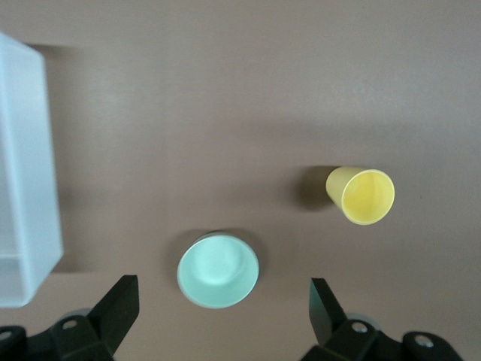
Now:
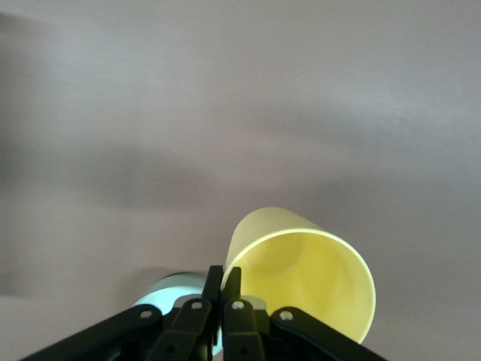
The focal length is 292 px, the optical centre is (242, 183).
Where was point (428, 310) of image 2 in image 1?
[415, 234]
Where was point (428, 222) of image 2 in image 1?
[401, 160]
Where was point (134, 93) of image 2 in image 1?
[161, 92]
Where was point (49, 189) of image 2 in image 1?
[104, 177]
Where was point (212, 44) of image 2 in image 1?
[214, 47]
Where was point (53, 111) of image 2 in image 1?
[102, 115]
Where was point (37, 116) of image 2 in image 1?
[90, 120]
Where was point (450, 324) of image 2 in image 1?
[435, 243]
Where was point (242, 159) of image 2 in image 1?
[249, 131]
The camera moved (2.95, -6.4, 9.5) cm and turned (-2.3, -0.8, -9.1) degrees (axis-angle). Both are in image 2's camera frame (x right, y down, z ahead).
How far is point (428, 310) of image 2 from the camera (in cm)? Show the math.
In image 1: (415, 234)
Lens distortion: small
Without the rotation = (415, 234) rotated by (2.3, 0.8, 9.1) degrees = (410, 249)
Shift in y = 249 − 310 = -61 px
Pixels from centre = 249 − 183 = 66 px
Depth = (focal length × move down − pixels from centre × move ahead) ÷ shift = (292 × (-6.4) − 66 × 9.5) ÷ (-61) = (-1868.8 − 627) ÷ (-61) = -2495.8 ÷ (-61) = 40.9 cm
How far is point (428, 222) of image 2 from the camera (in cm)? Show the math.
In image 1: (401, 160)
Lens distortion: small
Without the rotation = (401, 160) rotated by (2.3, 0.8, 9.1) degrees = (409, 174)
Shift in y = 174 − 222 = -48 px
Pixels from centre = 174 − 183 = -9 px
Depth = (focal length × move down − pixels from centre × move ahead) ÷ shift = (292 × (-6.4) − (-9) × 9.5) ÷ (-48) = (-1868.8 − (-85.5)) ÷ (-48) = -1783.3 ÷ (-48) = 37.2 cm
